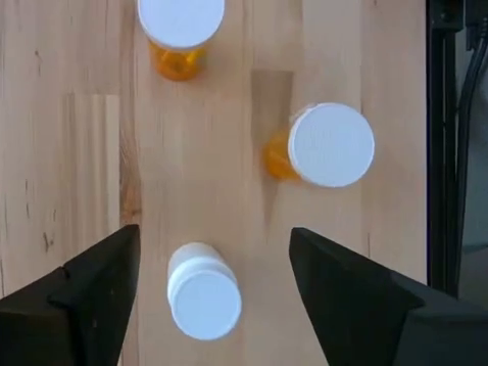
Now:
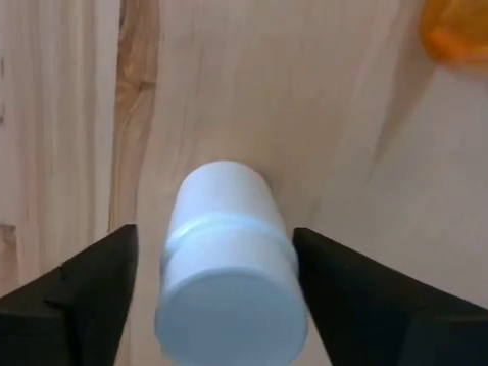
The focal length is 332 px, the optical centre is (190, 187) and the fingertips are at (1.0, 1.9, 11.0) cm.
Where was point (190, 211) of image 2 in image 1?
[174, 265]
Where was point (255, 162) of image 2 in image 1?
[206, 242]
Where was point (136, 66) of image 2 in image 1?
[130, 202]
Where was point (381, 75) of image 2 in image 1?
[254, 189]
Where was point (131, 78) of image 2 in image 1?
[127, 209]
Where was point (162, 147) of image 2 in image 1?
[149, 244]
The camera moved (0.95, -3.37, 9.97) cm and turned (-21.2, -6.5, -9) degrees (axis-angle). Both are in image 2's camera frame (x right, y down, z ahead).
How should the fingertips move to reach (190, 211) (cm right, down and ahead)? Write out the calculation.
In image 1: (174, 265)
Lens distortion: small
With the camera's turn undone = (174, 265) rotated by (21.2, 6.5, 9) degrees = (210, 140)
Parallax in y = 140 − 211 = -71 px
Pixels from centre = 140 − 187 = -47 px
Depth = (focal length × move down − pixels from centre × move ahead) / parallax = (332 × (-3.37) − (-47) × 9.97) / (-71) = (-1118.84 − (-468.59)) / (-71) = -650.25 / (-71) = 9.2 cm
Right of the camera = (x − centre x) × depth / focal length = (190 − 190) × 9.2 / 332 = 0.0 cm
Down from the camera = (y − centre y) × depth / focal length = (211 − 187) × 9.2 / 332 = 0.7 cm
Offset = (right, down, depth) − fingertips = (0.0, 0.7, 9.2) − (1.0, 1.9, 11.0) = (-1.0, -1.2, -1.8) cm
Between the fingers? maybe
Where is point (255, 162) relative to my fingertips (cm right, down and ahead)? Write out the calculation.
In image 1: (206, 242)
Lens distortion: small
With the camera's turn undone = (206, 242) rotated by (21.2, 6.5, 9) degrees = (245, 123)
Parallax in y = 123 − 162 = -39 px
Pixels from centre = 123 − 187 = -64 px
Depth = (focal length × move down − pixels from centre × move ahead) / parallax = (332 × (-3.37) − (-64) × 9.97) / (-39) = (-1118.84 − (-638.08)) / (-39) = -480.76 / (-39) = 12.3 cm
Right of the camera = (x − centre x) × depth / focal length = (255 − 190) × 12.3 / 332 = 2.4 cm
Down from the camera = (y − centre y) × depth / focal length = (162 − 187) × 12.3 / 332 = -0.9 cm
Offset = (right, down, depth) − fingertips = (2.4, -0.9, 12.3) − (1.0, 1.9, 11.0) = (1.4, -2.8, 1.3) cm
Between the fingers? no
